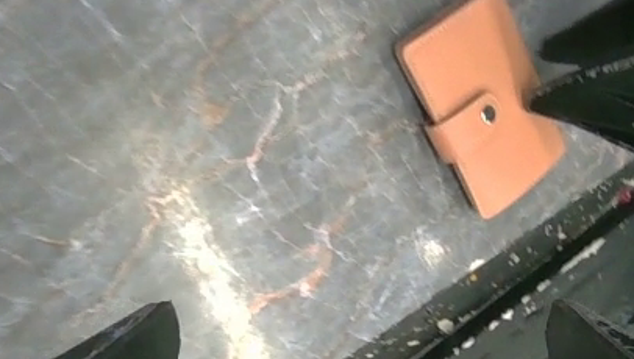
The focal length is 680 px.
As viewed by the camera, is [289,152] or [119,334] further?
[289,152]

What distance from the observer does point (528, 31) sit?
1.287 ft

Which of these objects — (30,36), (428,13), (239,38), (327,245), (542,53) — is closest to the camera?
(30,36)

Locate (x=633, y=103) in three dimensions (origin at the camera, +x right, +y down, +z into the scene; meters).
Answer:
(0.157, -0.038, 0.327)

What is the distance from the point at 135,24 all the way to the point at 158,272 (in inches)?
4.00

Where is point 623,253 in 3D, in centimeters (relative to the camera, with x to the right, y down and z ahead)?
(20.7, 5.0, 43.7)

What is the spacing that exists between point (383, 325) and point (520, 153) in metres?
0.121

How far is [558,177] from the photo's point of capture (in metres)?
0.406

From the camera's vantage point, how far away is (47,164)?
0.879ft

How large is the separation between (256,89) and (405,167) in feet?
0.293

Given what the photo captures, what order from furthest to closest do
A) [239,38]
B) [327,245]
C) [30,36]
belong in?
[327,245]
[239,38]
[30,36]

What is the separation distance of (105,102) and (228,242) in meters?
0.078

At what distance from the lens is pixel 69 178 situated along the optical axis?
10.69 inches

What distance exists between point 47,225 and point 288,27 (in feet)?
0.442

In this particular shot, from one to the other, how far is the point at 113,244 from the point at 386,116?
146 millimetres

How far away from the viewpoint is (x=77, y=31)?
0.897ft

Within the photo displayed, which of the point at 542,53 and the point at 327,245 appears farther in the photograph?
the point at 542,53

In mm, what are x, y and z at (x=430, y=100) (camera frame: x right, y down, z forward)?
(57, -39, 338)

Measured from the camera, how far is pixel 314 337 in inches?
12.79

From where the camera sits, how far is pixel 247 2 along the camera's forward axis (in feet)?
1.009

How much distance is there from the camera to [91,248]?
0.275 metres

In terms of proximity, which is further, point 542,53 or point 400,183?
point 542,53

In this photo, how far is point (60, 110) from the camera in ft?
0.886
